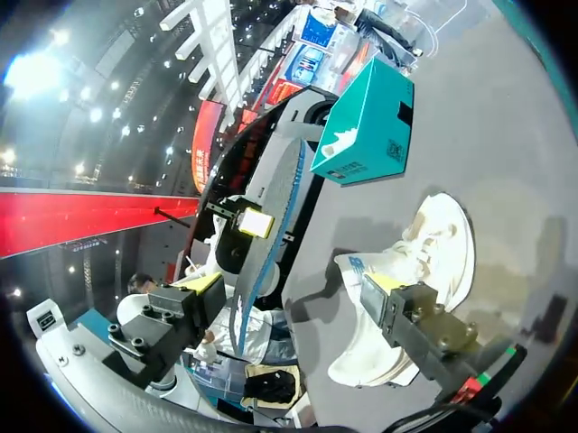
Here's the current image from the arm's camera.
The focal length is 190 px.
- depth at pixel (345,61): 3945 mm
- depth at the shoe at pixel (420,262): 178 mm
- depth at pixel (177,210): 5864 mm
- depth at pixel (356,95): 551 mm
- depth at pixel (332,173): 617 mm
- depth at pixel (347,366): 174 mm
